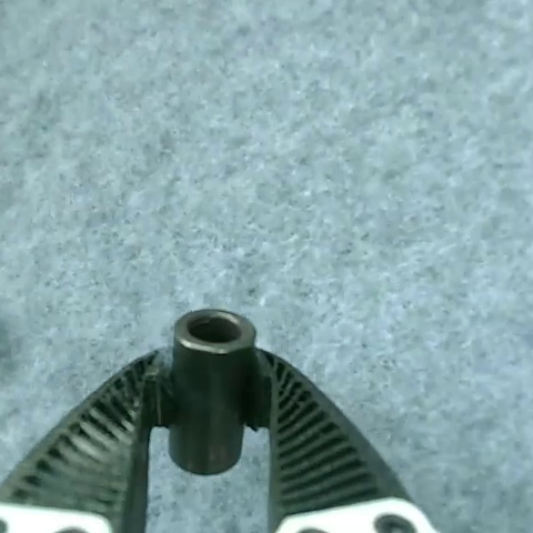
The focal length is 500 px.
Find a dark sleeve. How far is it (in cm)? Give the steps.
Position in the image: (210, 389)
Opposite edges: (210, 474), (226, 310)
Size in pixels = √((226 − 210)² + (474 − 310)²) = 165 px
Physical size ≈ 3.9 cm
Depth = focal length × physical size / size in pixels = 500 × 3.9 / 165 = 11.8 cm
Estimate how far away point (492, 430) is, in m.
0.126
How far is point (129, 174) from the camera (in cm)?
16.4
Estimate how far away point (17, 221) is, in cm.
17.0
